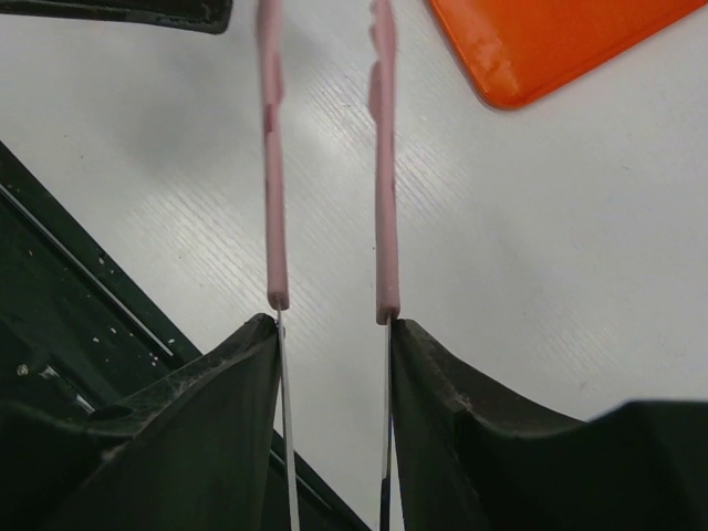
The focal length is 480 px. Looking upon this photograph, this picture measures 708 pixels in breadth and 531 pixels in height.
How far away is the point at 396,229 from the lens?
0.329 m

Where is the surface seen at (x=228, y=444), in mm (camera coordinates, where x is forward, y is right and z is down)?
(81, -21, 30)

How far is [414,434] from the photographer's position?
99 mm

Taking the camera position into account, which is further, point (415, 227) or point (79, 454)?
point (415, 227)

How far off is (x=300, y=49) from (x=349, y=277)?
0.517 feet

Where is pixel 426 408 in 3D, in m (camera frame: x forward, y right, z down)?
(0.086, 0.013, 0.026)

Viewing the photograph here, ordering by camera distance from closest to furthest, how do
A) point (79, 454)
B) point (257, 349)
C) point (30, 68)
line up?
1. point (79, 454)
2. point (257, 349)
3. point (30, 68)

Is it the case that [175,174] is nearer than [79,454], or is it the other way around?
[79,454]

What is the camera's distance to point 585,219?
0.327 meters

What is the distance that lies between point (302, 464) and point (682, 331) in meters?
0.283

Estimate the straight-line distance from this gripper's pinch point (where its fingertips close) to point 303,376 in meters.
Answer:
0.203

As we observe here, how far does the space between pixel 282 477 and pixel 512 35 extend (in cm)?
34.6

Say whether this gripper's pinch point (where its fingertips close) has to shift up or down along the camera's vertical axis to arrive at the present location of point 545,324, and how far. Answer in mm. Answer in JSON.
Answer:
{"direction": "down", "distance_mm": 23}

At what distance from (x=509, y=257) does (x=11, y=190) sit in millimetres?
355

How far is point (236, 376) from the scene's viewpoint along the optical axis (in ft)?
0.299

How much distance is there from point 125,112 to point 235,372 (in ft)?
0.971

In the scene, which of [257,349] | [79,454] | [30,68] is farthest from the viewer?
[30,68]

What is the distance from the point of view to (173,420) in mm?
65

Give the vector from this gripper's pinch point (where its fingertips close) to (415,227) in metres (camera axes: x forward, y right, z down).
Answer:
(0.180, 0.048, -0.044)

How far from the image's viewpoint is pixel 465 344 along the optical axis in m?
0.336

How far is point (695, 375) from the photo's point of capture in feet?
1.103

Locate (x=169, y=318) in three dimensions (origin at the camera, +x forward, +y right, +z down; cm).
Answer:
(33.7, -13.2, 3.8)

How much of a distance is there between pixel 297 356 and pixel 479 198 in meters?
0.168

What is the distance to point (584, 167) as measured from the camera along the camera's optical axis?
0.324m

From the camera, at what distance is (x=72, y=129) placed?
32.5 cm

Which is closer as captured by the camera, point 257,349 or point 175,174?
point 257,349

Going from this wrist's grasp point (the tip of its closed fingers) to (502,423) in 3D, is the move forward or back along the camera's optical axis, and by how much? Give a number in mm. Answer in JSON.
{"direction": "back", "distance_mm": 86}
